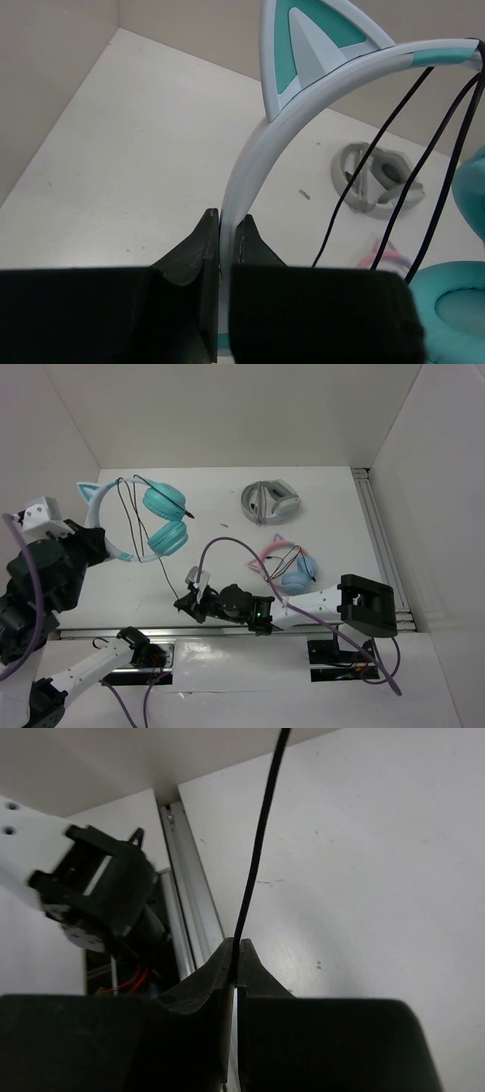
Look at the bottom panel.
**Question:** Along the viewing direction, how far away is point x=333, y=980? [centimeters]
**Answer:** 29.3 cm

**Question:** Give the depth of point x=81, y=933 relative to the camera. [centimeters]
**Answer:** 23.3 cm

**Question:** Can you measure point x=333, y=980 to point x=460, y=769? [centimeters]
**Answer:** 37.1 cm

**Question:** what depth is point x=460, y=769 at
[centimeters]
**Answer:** 42.0 cm

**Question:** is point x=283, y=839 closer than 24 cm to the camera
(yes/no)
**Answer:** no

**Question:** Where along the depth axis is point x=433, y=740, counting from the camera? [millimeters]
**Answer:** 463 mm

